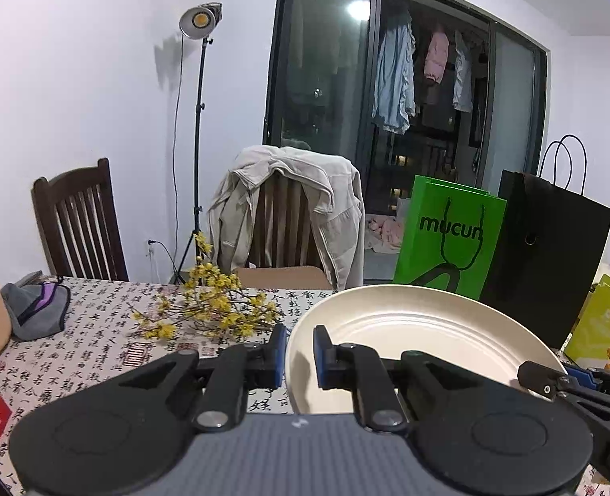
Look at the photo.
<question>Checking: how far is the calligraphy-print cloth at [104, 332] from my camera right now? Spell it out.</question>
<answer>forty-four centimetres</answer>
<question>Checking: how far is the jacket at [334, 218] from my camera right now? Spell it out.</question>
<answer>one hundred twenty centimetres</answer>
<question>Checking: how far is the large cream plate at [416, 332] from my camera right now? Spell it out.</question>
<answer>twenty-one centimetres</answer>
<question>Checking: how far is the spot at [442, 89] from my camera right now? Spell it out.</question>
<answer>two hundred forty-four centimetres</answer>
<question>Checking: how far is the spot at [221, 104] from my camera right now? Spell it out.</question>
<answer>one hundred fifty-three centimetres</answer>
<question>Checking: how far is the spot at [222, 182] from my camera right now? Spell it out.</question>
<answer>one hundred fifteen centimetres</answer>
<question>Now find how far the jacket at [334, 218] is from the large cream plate at [416, 332]. Spell it out.</question>
<answer>one hundred centimetres</answer>
<question>Given the spot at [316, 236] and the spot at [231, 287], return the one farther from the camera.</question>
<answer>the spot at [316, 236]</answer>
